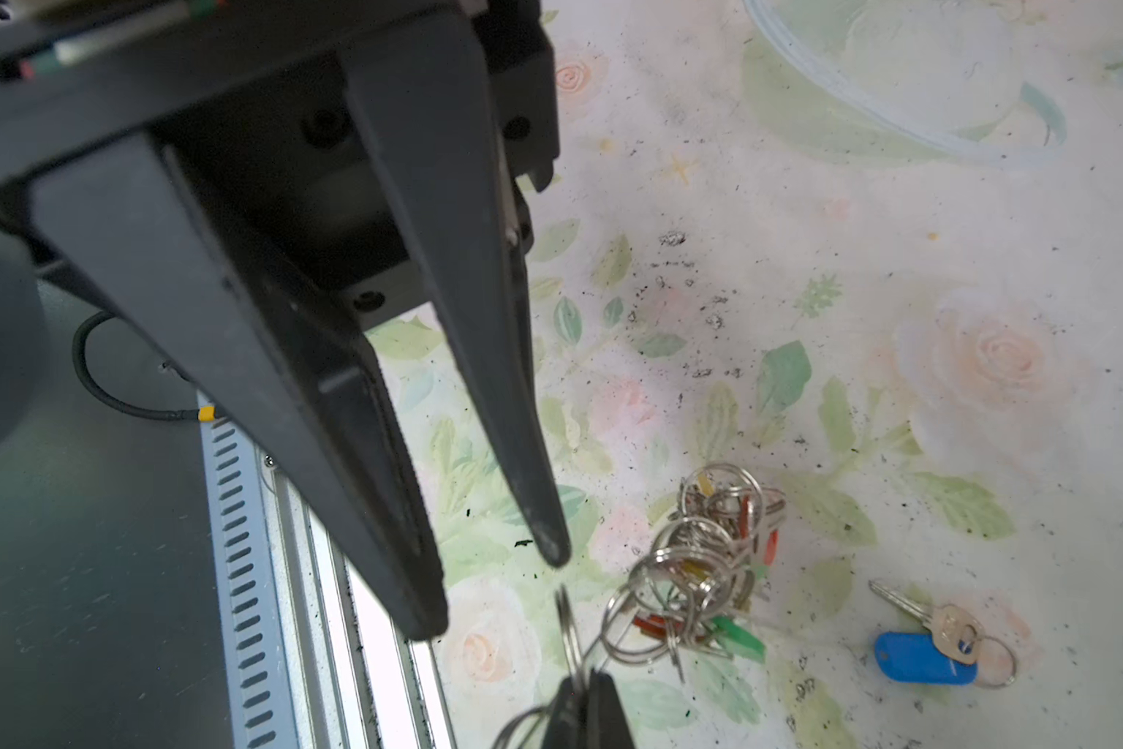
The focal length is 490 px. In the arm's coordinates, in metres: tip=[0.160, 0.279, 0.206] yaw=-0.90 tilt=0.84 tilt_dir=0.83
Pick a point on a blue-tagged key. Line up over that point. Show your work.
Blue-tagged key: pixel (913, 661)
Where the gripper would land: (639, 645)
Offset right in the image ~ 0.138 m
Offset up in the image ~ -0.006 m
Image right, in the arm's axes = (cos(yaw), sin(yaw)) = (cos(-0.90), sin(-0.90)) = (0.622, -0.783)
Image up, in the arm's axes = (-sin(yaw), cos(yaw)) = (0.783, 0.622)
Move = offset right * image right + offset up * image up = 0.138 * (0.622, -0.783) + (-0.006) * (0.783, 0.622) = (0.081, -0.112) m
Goal = tip + move = (0.160, 0.279) + (0.081, -0.112) = (0.241, 0.167) m
Length of the move = sqrt(0.081**2 + (-0.112)**2) = 0.138 m
Already lined up (within 0.02 m)? 0.138 >= 0.02, so no
